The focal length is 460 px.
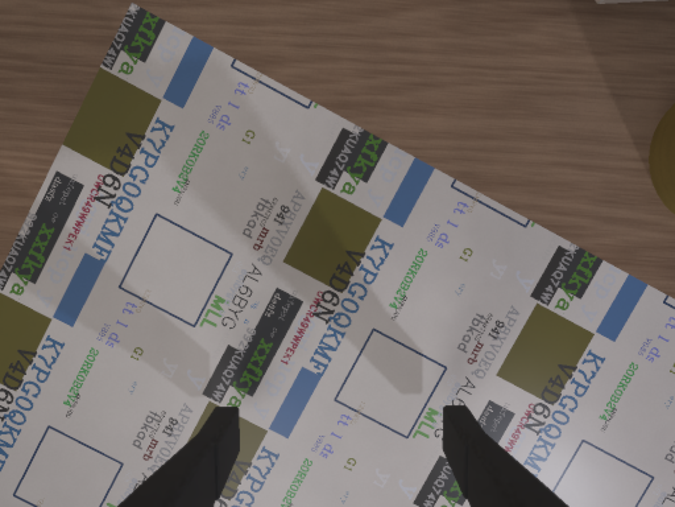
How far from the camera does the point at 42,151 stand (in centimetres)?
17.9

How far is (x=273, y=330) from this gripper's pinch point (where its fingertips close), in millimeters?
46

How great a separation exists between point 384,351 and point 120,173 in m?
0.125

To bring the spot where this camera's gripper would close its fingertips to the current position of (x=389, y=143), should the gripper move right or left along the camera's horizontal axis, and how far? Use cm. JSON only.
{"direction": "right", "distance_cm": 1.9}

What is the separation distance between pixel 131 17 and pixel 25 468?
0.184 m

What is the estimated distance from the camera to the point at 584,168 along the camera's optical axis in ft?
0.589

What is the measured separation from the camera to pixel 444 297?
182 millimetres

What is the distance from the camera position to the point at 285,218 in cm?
18.0

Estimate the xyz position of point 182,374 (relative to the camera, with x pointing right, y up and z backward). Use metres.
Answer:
(-0.062, -0.049, -0.184)

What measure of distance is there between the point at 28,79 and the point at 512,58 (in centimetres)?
18.7

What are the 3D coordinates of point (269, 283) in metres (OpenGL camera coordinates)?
(-0.027, -0.012, -0.182)

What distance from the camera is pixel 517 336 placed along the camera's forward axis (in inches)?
7.23

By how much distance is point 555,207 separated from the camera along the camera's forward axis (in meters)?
0.181

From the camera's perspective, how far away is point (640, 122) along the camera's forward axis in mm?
178

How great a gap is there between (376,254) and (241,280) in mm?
54

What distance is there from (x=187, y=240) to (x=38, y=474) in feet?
0.374

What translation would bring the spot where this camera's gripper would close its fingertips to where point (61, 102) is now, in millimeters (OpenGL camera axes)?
(-108, 122, -12)

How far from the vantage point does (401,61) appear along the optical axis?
17.7 cm

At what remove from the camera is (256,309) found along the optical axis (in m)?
0.183

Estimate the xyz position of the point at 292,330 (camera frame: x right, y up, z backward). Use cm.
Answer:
(-1.8, -3.1, -18.3)

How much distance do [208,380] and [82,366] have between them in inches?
2.01
